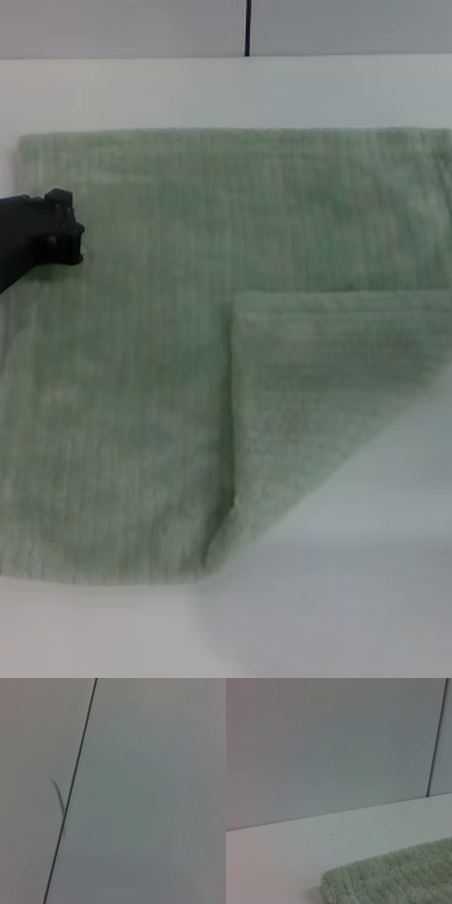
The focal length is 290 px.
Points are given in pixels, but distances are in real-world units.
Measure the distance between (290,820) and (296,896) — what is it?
121 mm

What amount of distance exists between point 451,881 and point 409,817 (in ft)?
0.38

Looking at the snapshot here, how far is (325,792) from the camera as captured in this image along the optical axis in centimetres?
34.4

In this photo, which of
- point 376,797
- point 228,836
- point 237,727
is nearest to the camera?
point 237,727

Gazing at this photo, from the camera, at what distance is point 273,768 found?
30.9cm

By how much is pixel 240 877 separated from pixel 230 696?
6.44 inches

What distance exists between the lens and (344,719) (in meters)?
0.30

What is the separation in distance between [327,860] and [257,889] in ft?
0.23

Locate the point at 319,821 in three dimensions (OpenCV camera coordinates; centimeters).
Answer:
(-2.4, 3.7, 34.6)

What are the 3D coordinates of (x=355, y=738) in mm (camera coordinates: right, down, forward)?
(18, -59, 320)

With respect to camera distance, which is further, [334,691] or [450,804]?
[450,804]

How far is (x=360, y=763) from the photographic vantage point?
0.34 meters

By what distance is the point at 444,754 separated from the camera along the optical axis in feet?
1.22

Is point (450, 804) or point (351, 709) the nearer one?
point (351, 709)

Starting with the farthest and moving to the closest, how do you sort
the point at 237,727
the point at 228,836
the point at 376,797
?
the point at 376,797
the point at 228,836
the point at 237,727

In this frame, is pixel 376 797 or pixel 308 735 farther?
pixel 376 797

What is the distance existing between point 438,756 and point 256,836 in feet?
0.80

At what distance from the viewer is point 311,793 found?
1.111 ft

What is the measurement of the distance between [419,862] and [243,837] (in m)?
0.19

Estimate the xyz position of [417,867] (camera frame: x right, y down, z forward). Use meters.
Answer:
(0.069, 0.067, 0.251)

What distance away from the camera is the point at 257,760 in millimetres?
299

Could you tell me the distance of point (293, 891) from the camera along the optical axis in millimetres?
247

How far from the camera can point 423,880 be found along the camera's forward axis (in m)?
0.24
